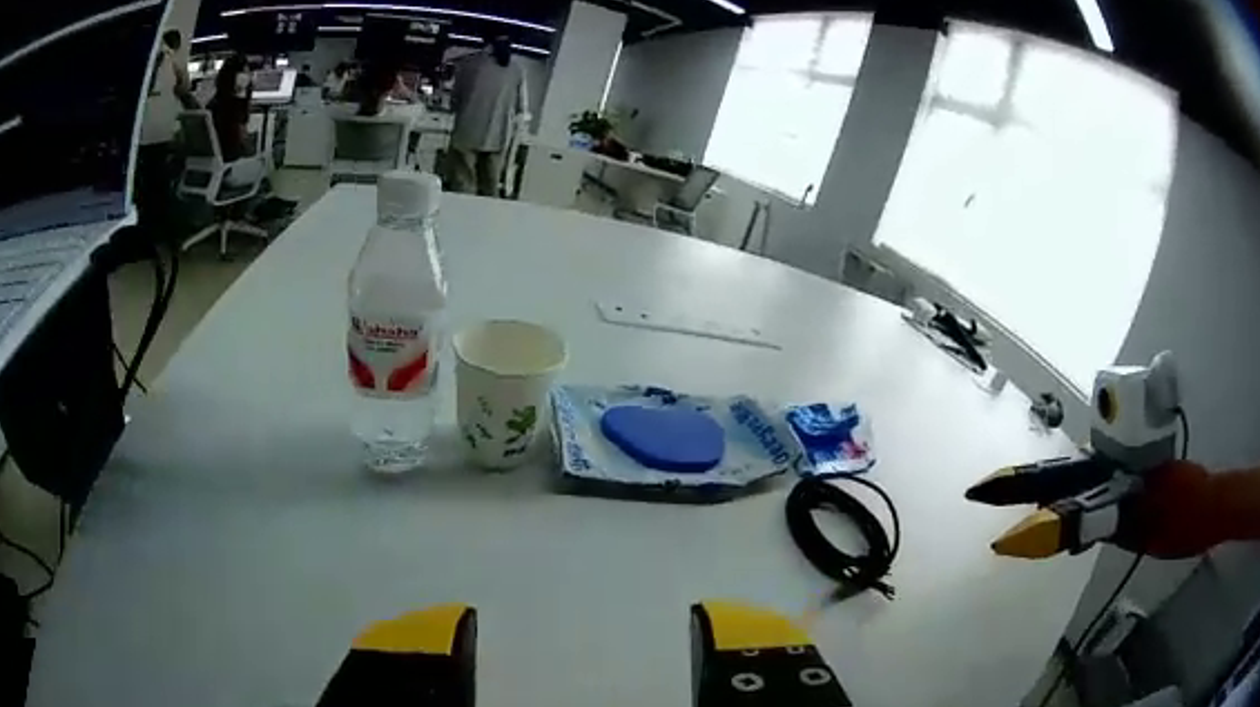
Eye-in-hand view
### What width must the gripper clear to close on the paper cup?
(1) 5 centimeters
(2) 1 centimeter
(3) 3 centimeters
(1)

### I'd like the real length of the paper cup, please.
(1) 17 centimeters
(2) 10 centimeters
(2)

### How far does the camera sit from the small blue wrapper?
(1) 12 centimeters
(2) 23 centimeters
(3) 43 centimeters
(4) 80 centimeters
(3)

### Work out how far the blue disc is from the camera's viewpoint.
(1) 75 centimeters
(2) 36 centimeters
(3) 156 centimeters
(2)

